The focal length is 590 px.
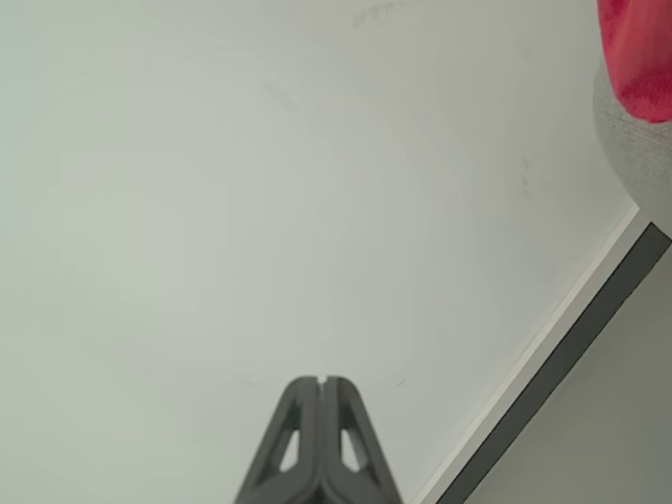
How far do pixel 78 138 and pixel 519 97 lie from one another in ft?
1.448

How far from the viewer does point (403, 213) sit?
66.0 cm

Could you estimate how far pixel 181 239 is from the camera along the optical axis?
2.118ft

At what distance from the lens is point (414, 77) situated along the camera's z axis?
612mm

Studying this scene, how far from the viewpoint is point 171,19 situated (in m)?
0.572

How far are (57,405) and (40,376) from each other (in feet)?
0.148

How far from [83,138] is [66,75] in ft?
0.189

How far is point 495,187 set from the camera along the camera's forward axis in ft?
2.167

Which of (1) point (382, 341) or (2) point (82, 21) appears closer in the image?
(2) point (82, 21)

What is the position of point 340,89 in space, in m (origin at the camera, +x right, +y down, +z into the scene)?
(0.003, -0.156, 0.609)

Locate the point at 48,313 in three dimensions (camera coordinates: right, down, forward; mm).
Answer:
(-328, 70, 660)

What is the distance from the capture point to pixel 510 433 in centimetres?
78.7

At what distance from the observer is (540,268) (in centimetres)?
70.3

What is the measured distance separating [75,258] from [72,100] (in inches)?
6.43

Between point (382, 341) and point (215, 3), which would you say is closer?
point (215, 3)

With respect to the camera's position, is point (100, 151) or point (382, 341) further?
point (382, 341)

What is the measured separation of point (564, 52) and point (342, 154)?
238 millimetres

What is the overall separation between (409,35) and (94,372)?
51.0cm

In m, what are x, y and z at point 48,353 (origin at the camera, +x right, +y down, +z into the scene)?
(-0.341, 0.119, 0.678)

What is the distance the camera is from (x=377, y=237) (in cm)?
66.7

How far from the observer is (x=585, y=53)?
61.8 centimetres
